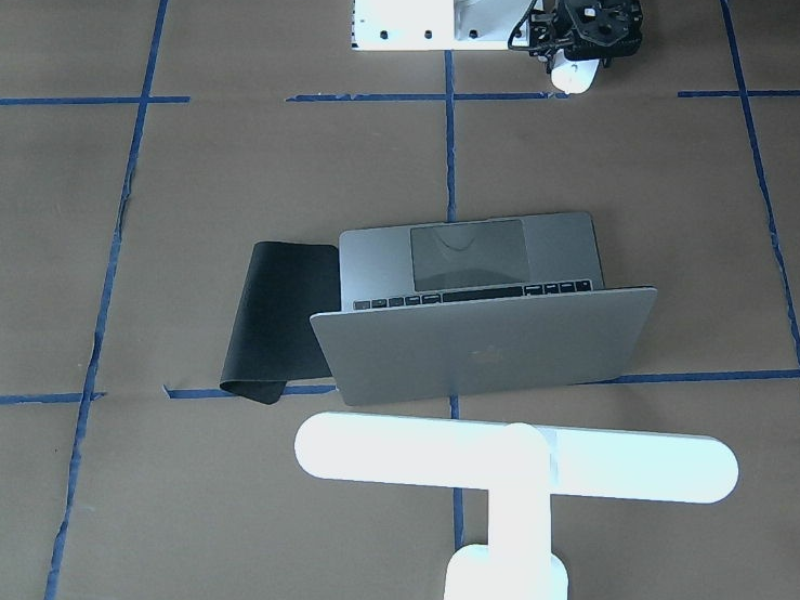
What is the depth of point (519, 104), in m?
1.00
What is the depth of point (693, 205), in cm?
94.7
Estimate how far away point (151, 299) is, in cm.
85.9
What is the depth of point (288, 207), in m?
0.92
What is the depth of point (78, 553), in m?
0.75
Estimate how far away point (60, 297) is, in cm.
85.2
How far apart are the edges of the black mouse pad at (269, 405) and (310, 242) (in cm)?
19.8
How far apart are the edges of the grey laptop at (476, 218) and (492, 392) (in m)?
0.22
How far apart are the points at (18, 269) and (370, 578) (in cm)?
54.7
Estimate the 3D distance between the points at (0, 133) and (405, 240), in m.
0.54
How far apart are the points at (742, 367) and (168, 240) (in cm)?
68.9
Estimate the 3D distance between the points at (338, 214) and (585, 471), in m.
0.56
